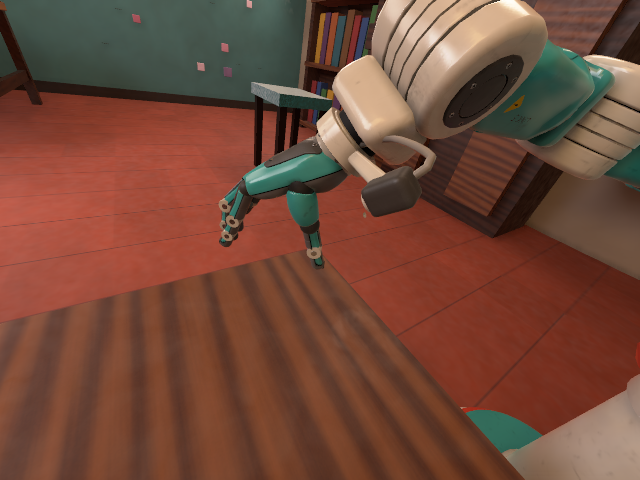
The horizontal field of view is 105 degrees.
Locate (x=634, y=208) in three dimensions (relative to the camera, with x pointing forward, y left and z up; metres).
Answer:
(1.594, -2.019, 0.202)

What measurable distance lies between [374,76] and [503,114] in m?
0.09

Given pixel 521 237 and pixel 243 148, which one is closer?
pixel 521 237

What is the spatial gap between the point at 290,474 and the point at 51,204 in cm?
173.2

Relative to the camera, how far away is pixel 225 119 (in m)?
3.41

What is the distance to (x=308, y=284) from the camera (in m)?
0.46

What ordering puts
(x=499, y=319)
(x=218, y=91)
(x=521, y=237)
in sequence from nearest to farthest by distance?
(x=499, y=319) → (x=521, y=237) → (x=218, y=91)

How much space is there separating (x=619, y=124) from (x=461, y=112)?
17.8 cm

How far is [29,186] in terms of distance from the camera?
136.0cm

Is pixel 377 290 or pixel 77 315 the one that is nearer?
pixel 77 315

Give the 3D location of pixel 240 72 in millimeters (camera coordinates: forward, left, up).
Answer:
(3961, 1269, 2673)

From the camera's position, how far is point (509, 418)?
606mm

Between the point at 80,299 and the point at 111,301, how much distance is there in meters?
0.73

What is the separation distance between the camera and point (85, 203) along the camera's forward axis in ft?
4.32

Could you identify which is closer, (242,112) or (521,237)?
(521,237)

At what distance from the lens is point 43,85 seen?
2.97 meters

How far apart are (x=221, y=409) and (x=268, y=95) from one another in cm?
180.5

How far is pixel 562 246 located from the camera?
186.2 cm

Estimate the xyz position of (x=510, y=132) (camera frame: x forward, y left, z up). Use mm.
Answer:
(177, -136, 77)

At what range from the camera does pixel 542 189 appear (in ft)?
5.76

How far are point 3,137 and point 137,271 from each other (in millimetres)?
1962

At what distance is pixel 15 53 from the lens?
7.616 ft

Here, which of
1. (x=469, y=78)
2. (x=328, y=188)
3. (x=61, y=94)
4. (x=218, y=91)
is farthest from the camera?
(x=218, y=91)
